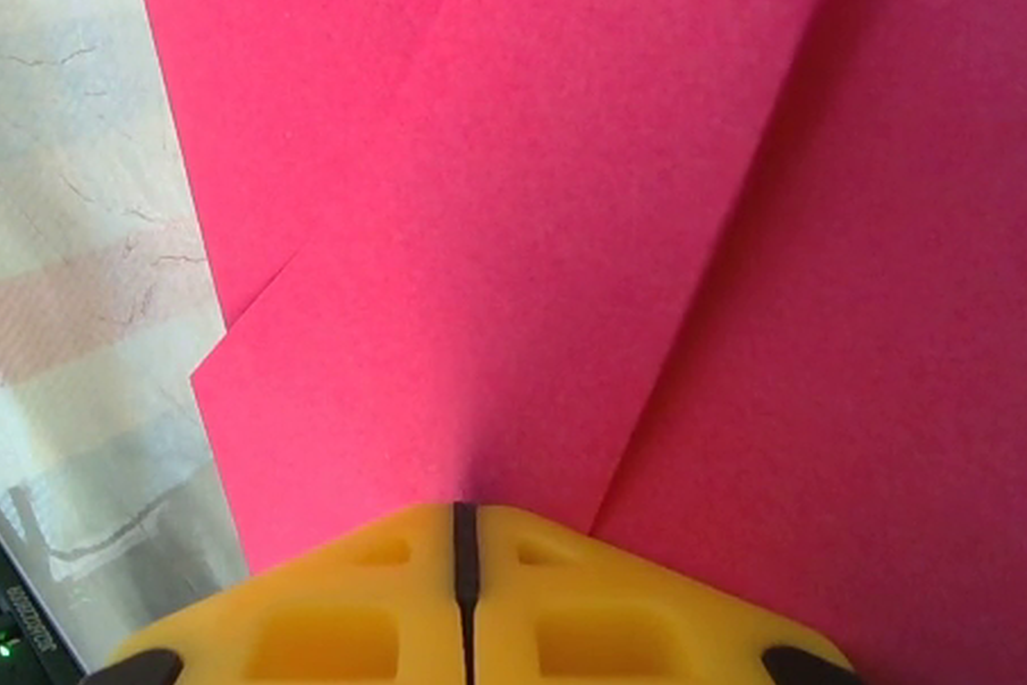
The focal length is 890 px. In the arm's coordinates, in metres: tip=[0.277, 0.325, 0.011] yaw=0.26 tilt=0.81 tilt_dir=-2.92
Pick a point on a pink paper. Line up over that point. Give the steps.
Pink paper: pixel (463, 336)
Where the gripper would land: (483, 543)
Gap right in the image: about 0.000 m
Gap up in the image: about 0.027 m
Image right, in the arm's axes = (cos(yaw), sin(yaw)) = (cos(0.26), sin(0.26)) = (0.966, 0.257)
Image up, in the arm's axes = (-sin(yaw), cos(yaw)) = (-0.257, 0.966)
Move = gap right * image right + gap up * image up = 0.000 * (0.966, 0.257) + 0.027 * (-0.257, 0.966) = (-0.007, 0.026) m
Goal = tip + move = (0.277, 0.325) + (-0.007, 0.026) = (0.270, 0.351) m
Distance to move = sqrt((-0.007)^2 + 0.026^2) = 0.027 m
Lined up already (within 0.02 m)? 0.027 >= 0.02, so no
